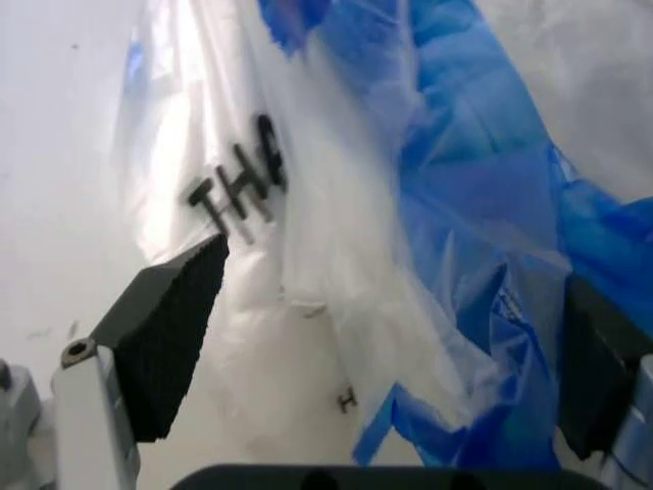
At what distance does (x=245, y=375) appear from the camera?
0.225 m

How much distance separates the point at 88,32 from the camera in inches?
7.87

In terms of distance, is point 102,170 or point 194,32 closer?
point 194,32

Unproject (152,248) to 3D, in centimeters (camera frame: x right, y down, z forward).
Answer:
(-11.1, 0.1, 21.2)

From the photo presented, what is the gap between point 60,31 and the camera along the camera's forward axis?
0.195m

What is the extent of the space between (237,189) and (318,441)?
0.153m

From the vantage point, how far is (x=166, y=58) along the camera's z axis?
19.2 centimetres

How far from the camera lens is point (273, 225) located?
208mm

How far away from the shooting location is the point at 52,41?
0.195 metres

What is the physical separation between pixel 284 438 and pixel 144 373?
18.8 cm

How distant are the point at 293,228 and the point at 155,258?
9.1 centimetres

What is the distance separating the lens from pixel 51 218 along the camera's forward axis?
0.218 metres

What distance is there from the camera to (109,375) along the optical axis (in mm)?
69

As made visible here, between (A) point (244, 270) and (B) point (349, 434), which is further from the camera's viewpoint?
(B) point (349, 434)

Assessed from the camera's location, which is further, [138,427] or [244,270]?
[244,270]

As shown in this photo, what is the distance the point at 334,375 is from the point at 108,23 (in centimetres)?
22.6

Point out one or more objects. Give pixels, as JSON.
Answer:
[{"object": "blue handle", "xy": [479, 235]}]

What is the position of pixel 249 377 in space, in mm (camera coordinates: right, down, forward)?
(-52, 67, 226)
